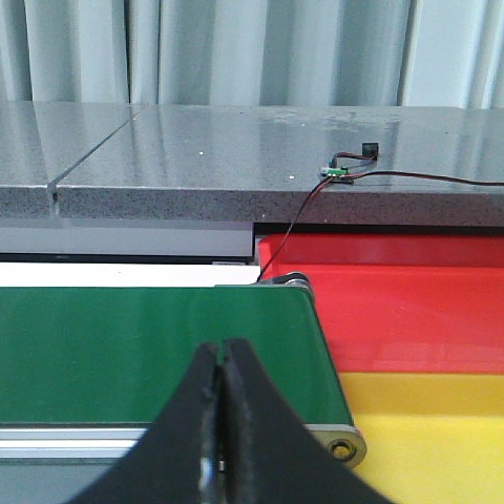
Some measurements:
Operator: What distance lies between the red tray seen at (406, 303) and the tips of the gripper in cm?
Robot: 44.5
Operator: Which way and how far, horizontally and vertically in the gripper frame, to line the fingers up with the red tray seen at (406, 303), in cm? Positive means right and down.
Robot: 18.1, 17.2
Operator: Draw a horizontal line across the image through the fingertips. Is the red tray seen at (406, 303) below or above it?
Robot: above
